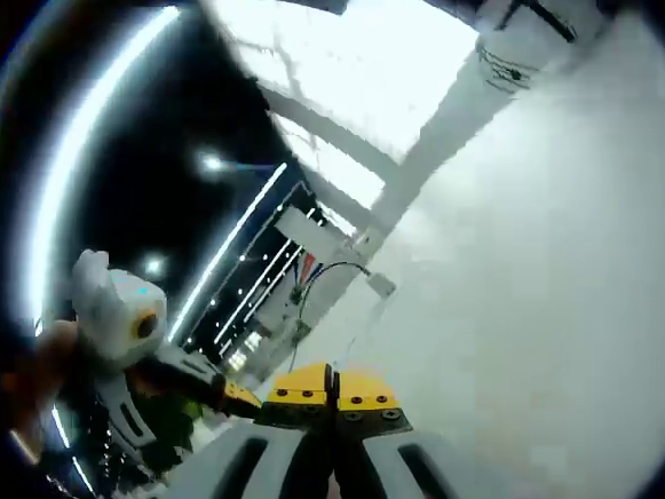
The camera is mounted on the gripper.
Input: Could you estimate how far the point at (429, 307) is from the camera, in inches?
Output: 8.9 inches
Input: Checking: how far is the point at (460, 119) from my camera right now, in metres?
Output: 0.318 metres
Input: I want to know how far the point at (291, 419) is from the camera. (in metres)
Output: 0.064 metres
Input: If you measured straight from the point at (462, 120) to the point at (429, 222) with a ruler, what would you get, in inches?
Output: 7.3 inches
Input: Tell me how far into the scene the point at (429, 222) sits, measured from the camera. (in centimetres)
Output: 31.3 centimetres
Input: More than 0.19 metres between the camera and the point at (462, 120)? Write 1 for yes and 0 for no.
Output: 1
